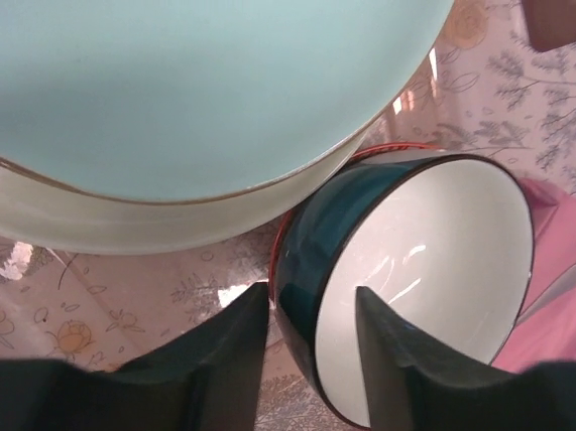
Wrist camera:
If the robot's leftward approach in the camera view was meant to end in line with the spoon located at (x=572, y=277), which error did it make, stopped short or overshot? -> overshot
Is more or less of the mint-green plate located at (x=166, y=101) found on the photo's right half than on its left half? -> less
